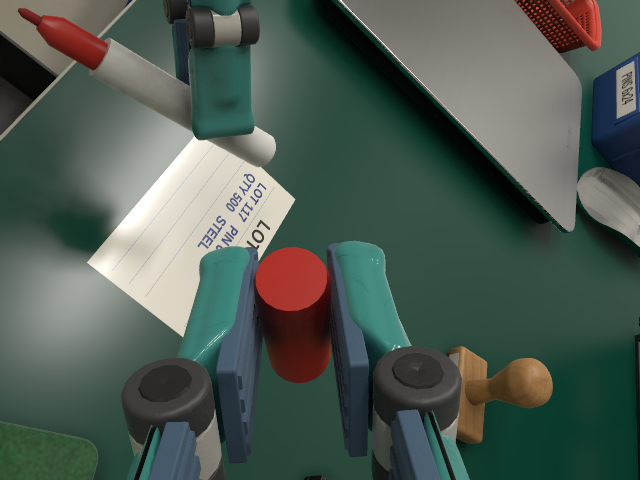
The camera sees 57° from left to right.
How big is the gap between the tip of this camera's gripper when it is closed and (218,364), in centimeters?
3.3

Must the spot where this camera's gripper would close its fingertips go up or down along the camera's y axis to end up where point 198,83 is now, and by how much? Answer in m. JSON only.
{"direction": "up", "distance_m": 0.082}

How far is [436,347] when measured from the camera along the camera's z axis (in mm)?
436

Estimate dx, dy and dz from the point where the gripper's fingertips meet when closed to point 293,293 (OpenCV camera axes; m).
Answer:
(0.000, -0.007, -0.008)

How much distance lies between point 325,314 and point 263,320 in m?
0.014

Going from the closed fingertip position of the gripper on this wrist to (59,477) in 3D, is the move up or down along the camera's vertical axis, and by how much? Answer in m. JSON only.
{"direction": "down", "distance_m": 0.072}

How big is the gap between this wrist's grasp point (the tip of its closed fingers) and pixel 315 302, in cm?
1.1

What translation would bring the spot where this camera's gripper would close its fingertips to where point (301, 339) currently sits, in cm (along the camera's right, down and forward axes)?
(0.1, 0.4, 0.2)

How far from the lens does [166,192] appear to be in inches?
13.21

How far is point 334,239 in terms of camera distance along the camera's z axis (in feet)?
1.336

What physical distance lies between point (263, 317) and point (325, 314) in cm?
1.4

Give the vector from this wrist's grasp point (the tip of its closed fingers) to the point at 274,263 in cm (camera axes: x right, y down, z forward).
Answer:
(-0.4, -1.4, -0.4)

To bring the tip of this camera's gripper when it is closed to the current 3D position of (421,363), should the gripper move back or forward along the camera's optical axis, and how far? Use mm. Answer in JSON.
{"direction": "back", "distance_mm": 33}

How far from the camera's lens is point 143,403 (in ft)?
0.314

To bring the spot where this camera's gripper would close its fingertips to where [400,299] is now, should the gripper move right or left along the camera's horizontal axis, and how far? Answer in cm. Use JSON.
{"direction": "right", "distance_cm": 6.4}

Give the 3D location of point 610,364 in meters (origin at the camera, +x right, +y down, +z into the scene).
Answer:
(0.289, 0.124, 0.592)

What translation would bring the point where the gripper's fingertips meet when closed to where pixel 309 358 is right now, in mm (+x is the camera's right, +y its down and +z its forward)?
(3, 11, 14)

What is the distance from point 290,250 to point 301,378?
0.148ft

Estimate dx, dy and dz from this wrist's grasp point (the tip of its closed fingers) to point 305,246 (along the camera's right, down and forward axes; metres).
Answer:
(-0.004, -0.014, 0.253)

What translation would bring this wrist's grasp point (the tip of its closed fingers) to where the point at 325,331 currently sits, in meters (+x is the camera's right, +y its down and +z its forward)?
(0.007, 0.003, 0.008)
